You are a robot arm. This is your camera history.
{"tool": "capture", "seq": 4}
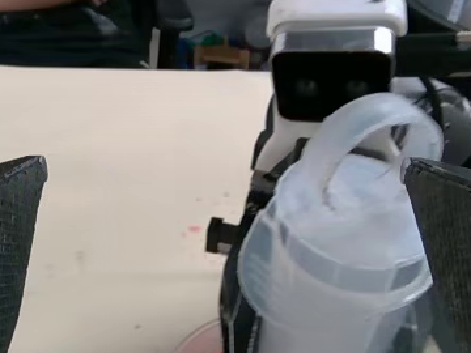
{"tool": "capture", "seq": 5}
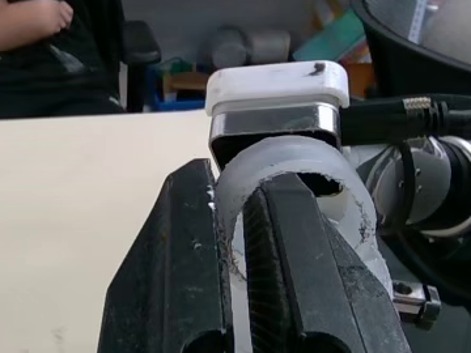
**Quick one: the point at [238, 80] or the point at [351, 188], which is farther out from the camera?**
the point at [238, 80]

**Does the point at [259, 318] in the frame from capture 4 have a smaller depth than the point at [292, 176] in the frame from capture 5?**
no

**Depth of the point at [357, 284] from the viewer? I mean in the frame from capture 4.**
0.129 m

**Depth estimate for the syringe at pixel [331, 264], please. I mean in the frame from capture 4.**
0.130 m

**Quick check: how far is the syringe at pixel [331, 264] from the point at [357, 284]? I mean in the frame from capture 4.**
0.007 m

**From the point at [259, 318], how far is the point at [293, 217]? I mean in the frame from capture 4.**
0.039 m

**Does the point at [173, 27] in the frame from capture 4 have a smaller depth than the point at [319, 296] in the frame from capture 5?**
no

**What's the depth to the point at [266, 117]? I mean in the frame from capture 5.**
0.145 m

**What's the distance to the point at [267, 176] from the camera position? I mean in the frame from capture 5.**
0.099 m

